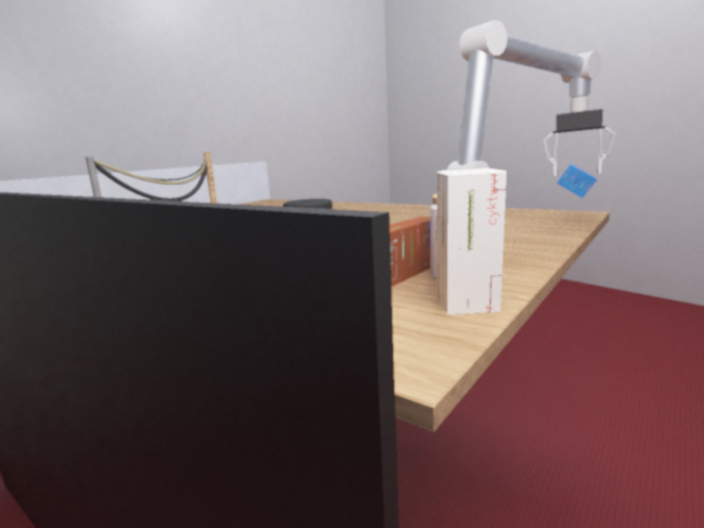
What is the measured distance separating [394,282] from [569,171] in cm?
81.4

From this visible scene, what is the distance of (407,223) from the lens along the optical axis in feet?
2.479

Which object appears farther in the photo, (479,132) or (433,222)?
(479,132)

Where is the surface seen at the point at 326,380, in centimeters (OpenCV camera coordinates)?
(-1.9, 8.6, 31.3)

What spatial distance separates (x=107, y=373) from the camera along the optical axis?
1.921ft

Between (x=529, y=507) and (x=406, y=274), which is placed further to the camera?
(x=529, y=507)

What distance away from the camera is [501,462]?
56.20 inches

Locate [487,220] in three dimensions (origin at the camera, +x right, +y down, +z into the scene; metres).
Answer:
(0.178, -0.057, 0.552)

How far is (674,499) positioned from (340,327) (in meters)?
1.503

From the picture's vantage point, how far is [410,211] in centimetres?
151.9

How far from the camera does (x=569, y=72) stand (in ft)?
3.601

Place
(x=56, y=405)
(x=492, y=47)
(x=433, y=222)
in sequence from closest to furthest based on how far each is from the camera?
(x=433, y=222), (x=56, y=405), (x=492, y=47)

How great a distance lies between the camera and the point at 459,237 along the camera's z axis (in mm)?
557

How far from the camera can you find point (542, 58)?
40.05 inches

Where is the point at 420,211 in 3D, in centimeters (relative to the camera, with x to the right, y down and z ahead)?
(24.5, -18.6, 150.6)

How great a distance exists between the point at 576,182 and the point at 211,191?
1035mm

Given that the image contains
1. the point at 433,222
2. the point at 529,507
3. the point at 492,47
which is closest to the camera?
the point at 433,222

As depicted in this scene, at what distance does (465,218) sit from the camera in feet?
1.808

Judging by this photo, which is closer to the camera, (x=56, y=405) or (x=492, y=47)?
(x=56, y=405)

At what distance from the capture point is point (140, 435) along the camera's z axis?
0.567 m

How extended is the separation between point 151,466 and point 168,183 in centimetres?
69.8

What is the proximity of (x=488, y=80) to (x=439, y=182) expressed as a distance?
0.484 metres

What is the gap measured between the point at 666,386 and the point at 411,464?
1.201 meters
